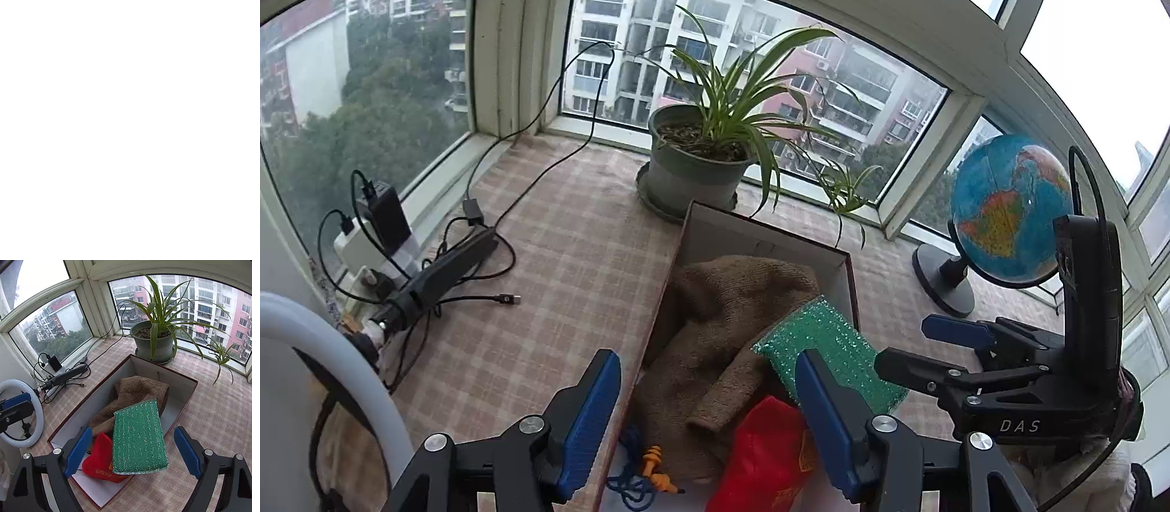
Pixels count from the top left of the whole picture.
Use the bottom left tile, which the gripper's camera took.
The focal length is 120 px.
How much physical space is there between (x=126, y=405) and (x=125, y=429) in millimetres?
67

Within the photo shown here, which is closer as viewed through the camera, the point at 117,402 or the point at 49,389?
the point at 117,402

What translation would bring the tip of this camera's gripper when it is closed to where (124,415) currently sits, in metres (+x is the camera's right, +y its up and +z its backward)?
(-0.011, -0.006, -0.079)

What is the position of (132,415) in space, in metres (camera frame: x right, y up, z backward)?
(0.010, -0.049, -0.198)

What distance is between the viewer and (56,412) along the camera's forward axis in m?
0.386

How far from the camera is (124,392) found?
0.253m

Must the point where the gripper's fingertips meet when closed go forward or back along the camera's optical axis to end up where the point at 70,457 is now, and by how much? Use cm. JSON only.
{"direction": "back", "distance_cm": 6.0}

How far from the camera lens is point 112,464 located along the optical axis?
7.00 inches

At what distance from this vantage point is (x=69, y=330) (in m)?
0.504

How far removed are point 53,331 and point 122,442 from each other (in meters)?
0.544

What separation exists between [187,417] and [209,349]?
306mm

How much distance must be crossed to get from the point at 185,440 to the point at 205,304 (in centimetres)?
43.0

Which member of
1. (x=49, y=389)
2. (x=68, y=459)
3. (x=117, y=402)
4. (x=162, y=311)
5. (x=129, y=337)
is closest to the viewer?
(x=68, y=459)

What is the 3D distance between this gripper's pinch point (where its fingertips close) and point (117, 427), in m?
0.075

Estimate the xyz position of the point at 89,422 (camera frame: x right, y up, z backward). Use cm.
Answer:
(-9.3, -9.2, -28.5)

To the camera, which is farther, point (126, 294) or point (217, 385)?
point (126, 294)

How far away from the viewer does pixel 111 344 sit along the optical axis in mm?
572

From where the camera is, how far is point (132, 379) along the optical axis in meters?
0.259

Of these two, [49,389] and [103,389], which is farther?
[49,389]

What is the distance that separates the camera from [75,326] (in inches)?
20.27

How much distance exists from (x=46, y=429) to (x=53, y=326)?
17.25 inches

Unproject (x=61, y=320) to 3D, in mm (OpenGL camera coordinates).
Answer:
(-304, 311, -444)

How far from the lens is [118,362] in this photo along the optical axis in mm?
469

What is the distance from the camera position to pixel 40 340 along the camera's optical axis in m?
0.403

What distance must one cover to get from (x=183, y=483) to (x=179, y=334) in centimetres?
51.4

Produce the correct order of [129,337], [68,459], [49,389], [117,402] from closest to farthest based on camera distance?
[68,459]
[117,402]
[49,389]
[129,337]

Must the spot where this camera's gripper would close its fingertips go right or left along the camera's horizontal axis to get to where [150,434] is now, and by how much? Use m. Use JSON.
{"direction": "right", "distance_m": 0.027}
